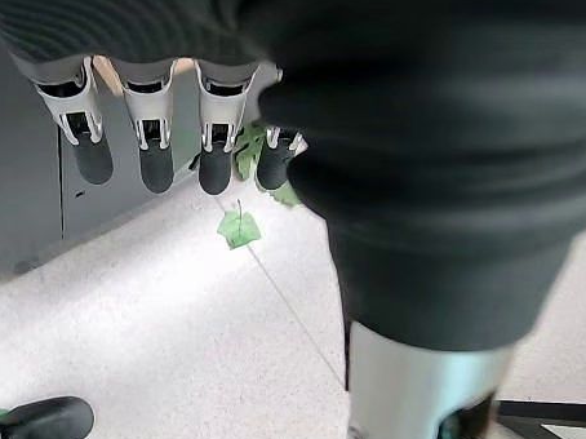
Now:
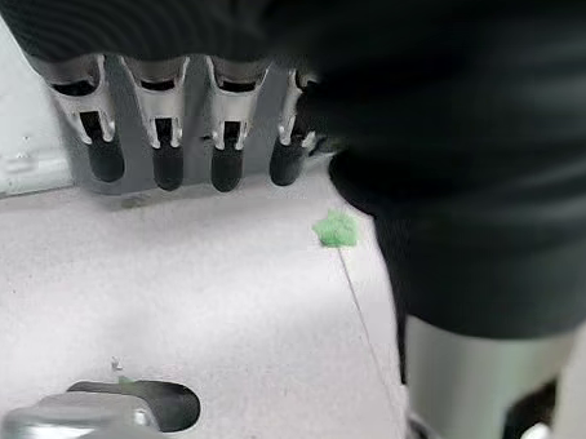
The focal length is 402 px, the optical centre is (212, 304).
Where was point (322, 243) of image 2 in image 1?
[230, 244]
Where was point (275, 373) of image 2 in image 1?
[230, 387]
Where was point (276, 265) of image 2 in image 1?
[195, 281]
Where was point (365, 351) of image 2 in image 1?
[303, 334]
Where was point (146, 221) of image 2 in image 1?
[45, 281]
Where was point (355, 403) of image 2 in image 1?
[310, 386]
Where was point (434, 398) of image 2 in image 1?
on the gripper
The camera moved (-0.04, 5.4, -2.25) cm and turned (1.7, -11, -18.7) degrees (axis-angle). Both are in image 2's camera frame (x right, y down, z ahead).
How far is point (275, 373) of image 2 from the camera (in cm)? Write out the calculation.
Same point in image 1: (230, 387)
Lens distortion: small
With the camera's turn undone = (230, 387) rotated by (-1.7, 11, 18.7) degrees = (277, 415)
Shift in y = 415 - 373 = 42 px
Pixels from centre = 415 - 304 = 111 px
Depth = (focal length * move down - pixels from centre * move ahead) / shift = (402 * 5.4 - 111 * (-2.25)) / 42 = (2170.8 - (-249.75)) / 42 = 2420.55 / 42 = 57.6 cm
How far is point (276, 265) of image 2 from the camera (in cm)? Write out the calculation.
Same point in image 1: (195, 281)
Lens distortion: small
With the camera's turn undone = (195, 281) rotated by (-1.7, 11, 18.7) degrees = (278, 301)
Shift in y = 301 - 265 = 36 px
Pixels from centre = 301 - 304 = -3 px
Depth = (focal length * move down - pixels from centre * move ahead) / shift = (402 * 5.4 - (-3) * (-2.25)) / 36 = (2170.8 - 6.75) / 36 = 2164.05 / 36 = 60.1 cm
